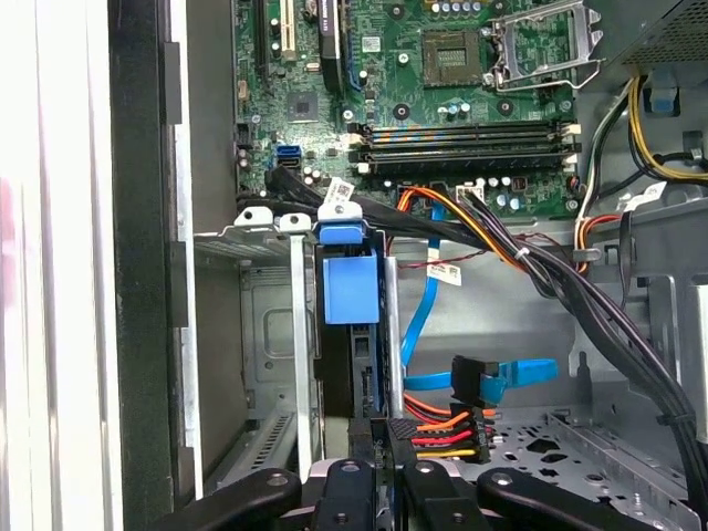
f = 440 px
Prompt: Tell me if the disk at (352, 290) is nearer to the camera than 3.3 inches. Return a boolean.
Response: false

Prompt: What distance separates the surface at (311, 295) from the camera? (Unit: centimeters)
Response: It's roughly 17.9 centimeters from the lens.

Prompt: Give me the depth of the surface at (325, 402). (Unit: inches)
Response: Roughly 7.0 inches.

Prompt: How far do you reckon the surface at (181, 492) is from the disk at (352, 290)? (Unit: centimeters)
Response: roughly 9.8 centimeters

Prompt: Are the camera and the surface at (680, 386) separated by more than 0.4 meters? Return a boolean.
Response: false

